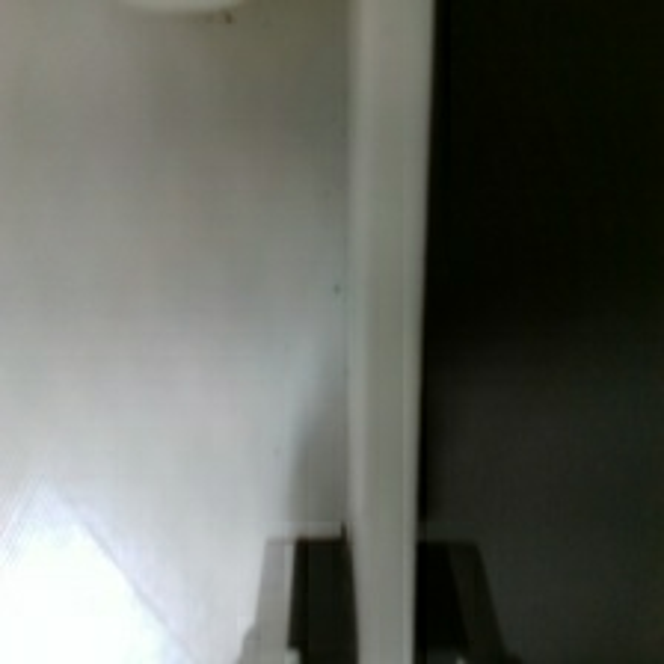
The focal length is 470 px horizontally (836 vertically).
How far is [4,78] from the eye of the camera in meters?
0.103
